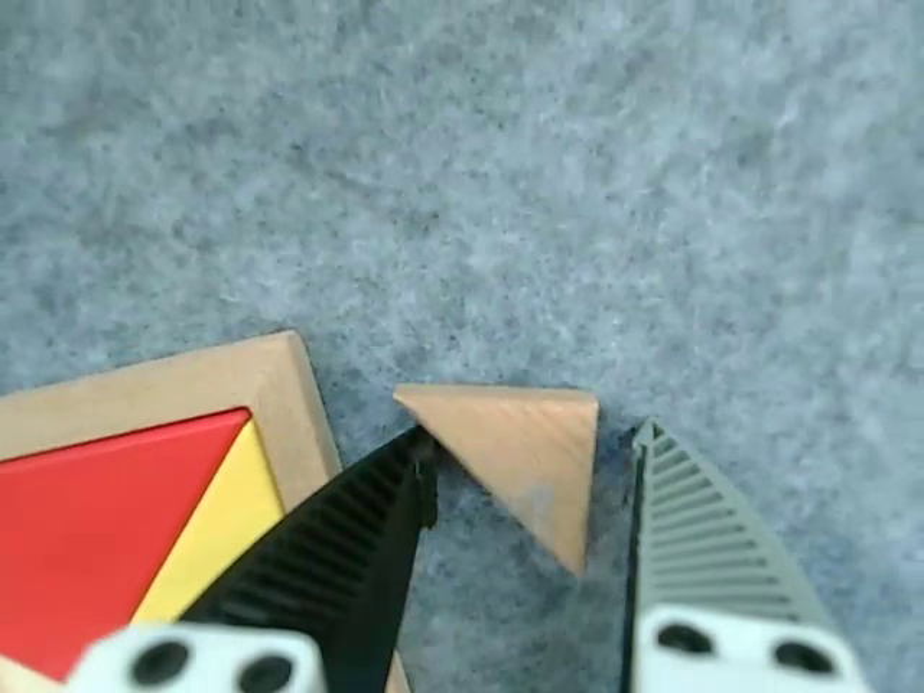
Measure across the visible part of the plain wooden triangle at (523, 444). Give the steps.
Real size ~ 2.3 cm
Opposite edges: (484, 486), (577, 390)
Apparent size = sqrt((577 - 484)**2 + (486 - 390)**2) = 134 px
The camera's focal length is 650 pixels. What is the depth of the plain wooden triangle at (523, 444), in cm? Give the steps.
Depth = focal length * real size / apparent size = 650 * 2.3 / 134 = 11.2 cm
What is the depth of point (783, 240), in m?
0.11
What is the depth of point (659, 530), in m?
0.09
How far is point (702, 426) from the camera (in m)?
0.12
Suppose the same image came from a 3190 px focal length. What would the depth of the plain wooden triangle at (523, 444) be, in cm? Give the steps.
Depth = focal length * real size / apparent size = 3190 * 2.3 / 134 = 54.8 cm
